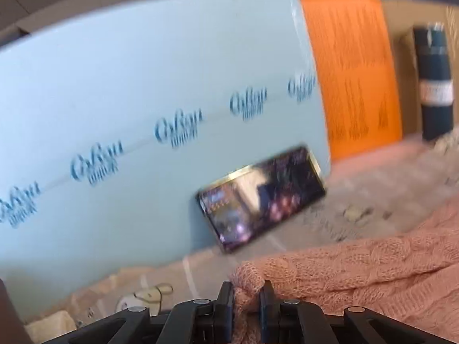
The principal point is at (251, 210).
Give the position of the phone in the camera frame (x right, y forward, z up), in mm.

[10, 334, 22]

